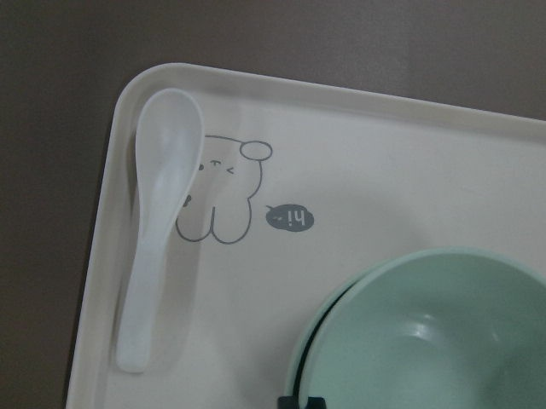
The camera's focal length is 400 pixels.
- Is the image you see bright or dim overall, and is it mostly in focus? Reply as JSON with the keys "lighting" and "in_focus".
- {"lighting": "dim", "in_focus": true}
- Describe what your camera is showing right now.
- A white spoon and pale green stacked bowls sit on a white tray printed with a cartoon animal and a speech bubble, on a dark brownish surface.
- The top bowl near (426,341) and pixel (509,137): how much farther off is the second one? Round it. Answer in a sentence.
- Pixel (509,137) sits 2 inches further back.
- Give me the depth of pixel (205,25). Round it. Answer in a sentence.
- It's 10 inches away.
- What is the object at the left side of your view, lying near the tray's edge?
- It is a white spoon.
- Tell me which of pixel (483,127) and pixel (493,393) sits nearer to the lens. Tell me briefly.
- Pixel (493,393), I think.
